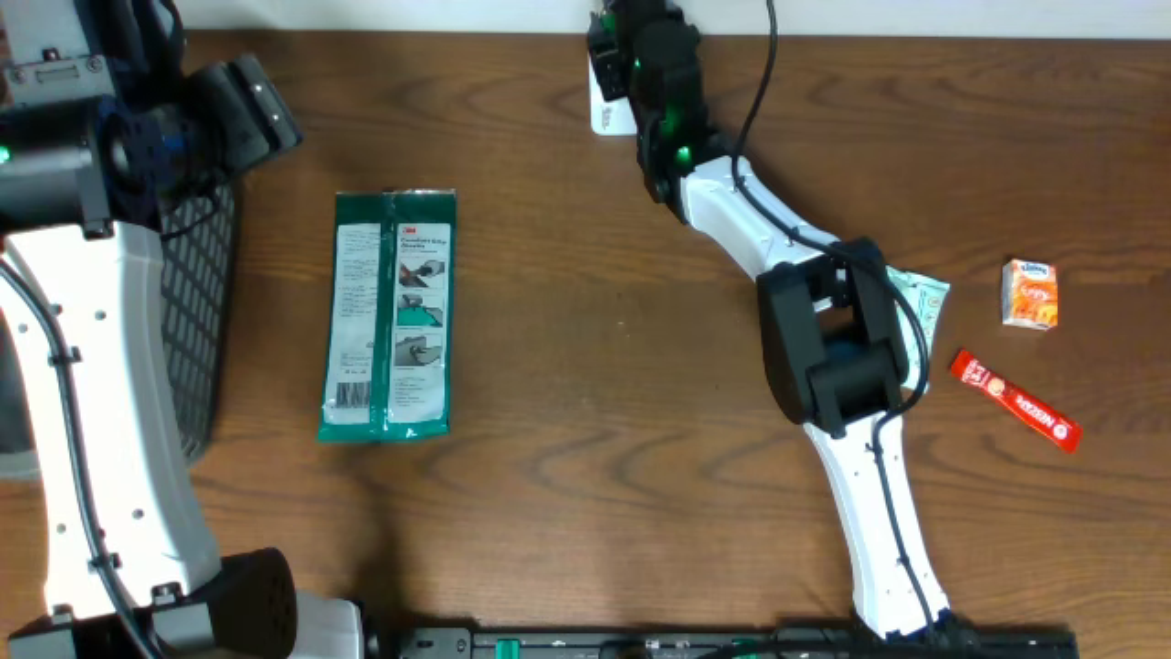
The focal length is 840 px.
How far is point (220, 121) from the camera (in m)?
0.550
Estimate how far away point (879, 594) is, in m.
0.673
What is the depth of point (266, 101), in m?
0.566
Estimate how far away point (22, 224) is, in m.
0.378
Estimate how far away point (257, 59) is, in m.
0.564
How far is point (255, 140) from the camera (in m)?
0.554
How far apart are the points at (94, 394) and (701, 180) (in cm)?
51.2
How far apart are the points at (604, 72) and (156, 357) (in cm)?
58.7
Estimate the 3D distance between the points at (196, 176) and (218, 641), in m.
0.291
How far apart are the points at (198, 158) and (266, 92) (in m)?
0.076
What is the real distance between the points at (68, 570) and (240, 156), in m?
0.287
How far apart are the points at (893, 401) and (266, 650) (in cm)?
46.1
